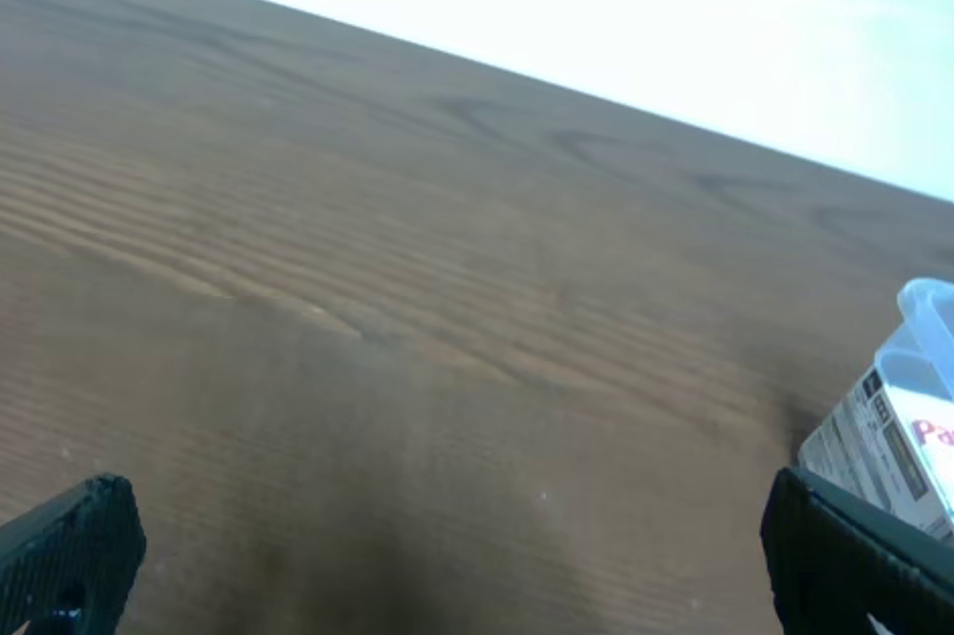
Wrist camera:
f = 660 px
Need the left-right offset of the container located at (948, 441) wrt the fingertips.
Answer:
The left/right gap between the gripper fingers and the container located at (948, 441) measures 19.3 cm to the right.
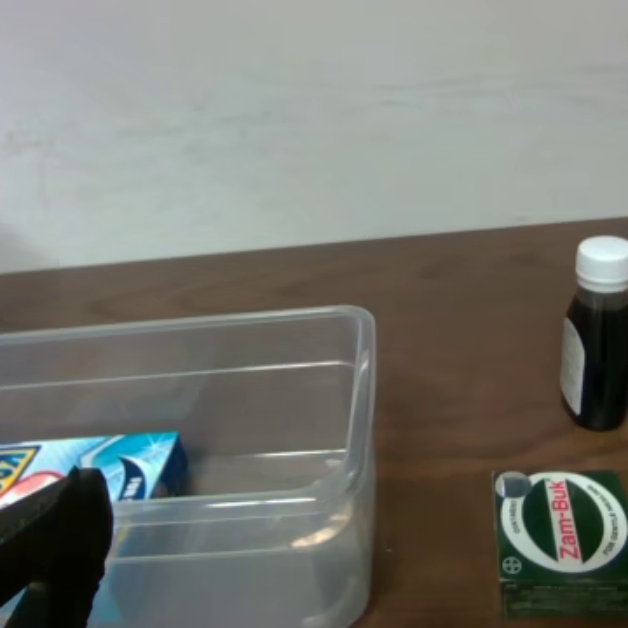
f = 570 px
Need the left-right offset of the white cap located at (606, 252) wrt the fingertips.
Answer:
The left/right gap between the gripper fingers and the white cap located at (606, 252) measures 10.9 cm to the right.
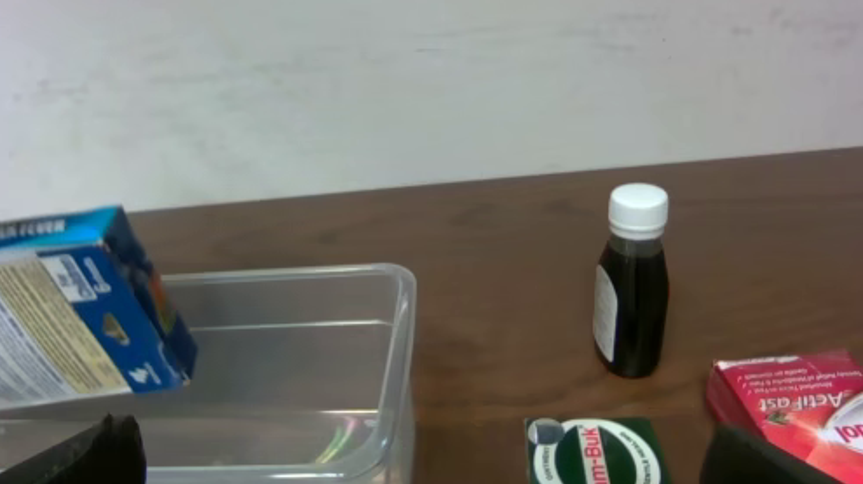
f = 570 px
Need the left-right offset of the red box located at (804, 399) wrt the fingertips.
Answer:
The left/right gap between the gripper fingers and the red box located at (804, 399) measures 18.1 cm to the right.
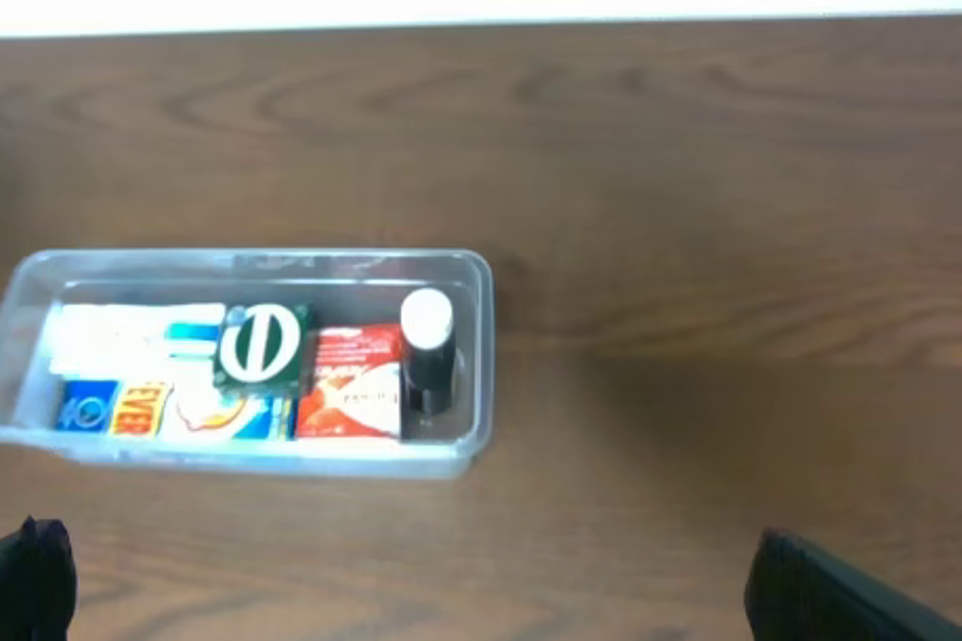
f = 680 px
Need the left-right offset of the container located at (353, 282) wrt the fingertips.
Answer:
The left/right gap between the gripper fingers and the container located at (353, 282) measures 4.1 cm to the left.
